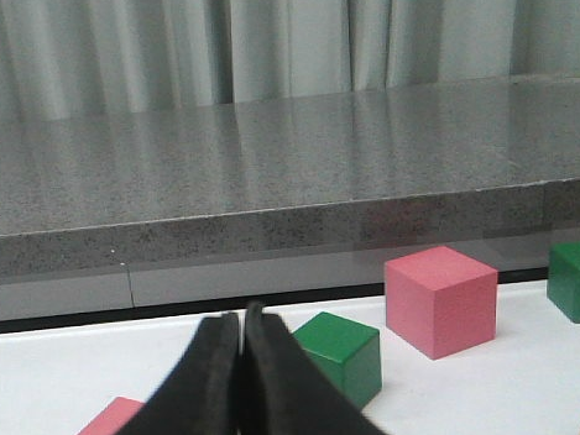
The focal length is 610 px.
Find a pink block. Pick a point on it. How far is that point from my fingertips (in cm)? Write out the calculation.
Where the fingertips would meet: pixel (237, 389), depth ≈ 11.6 cm
Pink block: pixel (440, 291), depth ≈ 44.1 cm
Forward = object depth - fingertip depth = 44.1 - 11.6 = 32.5 cm
Right of the fingertips ≈ 14.5 cm
Down from the fingertips ≈ 2.1 cm
Total distance = √(forward² + right² + down²) = √(32.5² + 14.5² + 2.1²) = 35.6 cm
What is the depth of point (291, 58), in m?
1.14
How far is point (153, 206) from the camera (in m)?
0.57
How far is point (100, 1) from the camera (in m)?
1.11
